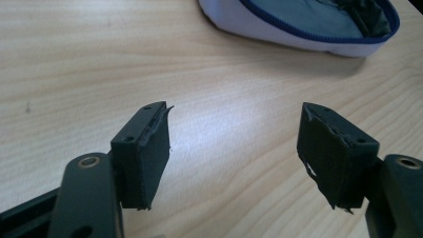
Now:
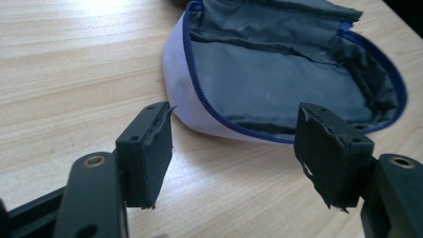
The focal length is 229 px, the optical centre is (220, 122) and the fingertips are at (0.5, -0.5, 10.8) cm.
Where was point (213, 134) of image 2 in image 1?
[238, 32]
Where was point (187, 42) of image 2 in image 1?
out of view
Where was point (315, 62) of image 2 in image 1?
[320, 2]
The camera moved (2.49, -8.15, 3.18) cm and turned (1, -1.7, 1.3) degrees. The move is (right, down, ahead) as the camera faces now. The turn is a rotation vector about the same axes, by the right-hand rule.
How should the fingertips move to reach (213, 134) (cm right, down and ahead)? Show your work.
Match in image 1: (238, 32)
Lens distortion: small
With the camera's turn undone = (238, 32) rotated by (-1, 1.7, -1.3) degrees = (243, 36)
Shift in y = 36 - 134 = -98 px
Pixels from centre = 36 - 122 = -86 px
Depth = (focal length * move down - pixels from centre * move ahead) / shift = (229 * (-8.15) - (-86) * 3.18) / (-98) = (-1866.35 - (-273.48)) / (-98) = -1592.87 / (-98) = 16.3 cm
Right of the camera = (x - centre x) * depth / focal length = (213 - 220) * 16.3 / 229 = -0.5 cm
Down from the camera = (y - centre y) * depth / focal length = (134 - 122) * 16.3 / 229 = 0.9 cm
Offset = (right, down, depth) - fingertips = (-0.5, 0.9, 16.3) - (0.5, -0.5, 10.8) = (-1.0, 1.4, 5.5) cm
Between the fingers? no
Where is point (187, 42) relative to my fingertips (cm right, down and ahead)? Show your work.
Match in image 1: out of view, so can't triangulate
Estimated depth ~ 15.0 cm
Right of the camera = (x - centre x) * depth / focal length = (187 - 220) * 15.0 / 229 = -2.2 cm
Down from the camera = (y - centre y) * depth / focal length = (42 - 122) * 15.0 / 229 = -5.2 cm
Offset = (right, down, depth) - fingertips = (-2.2, -5.2, 15.0) - (0.5, -0.5, 10.8) = (-2.7, -4.7, 4.2) cm
Between the fingers? no
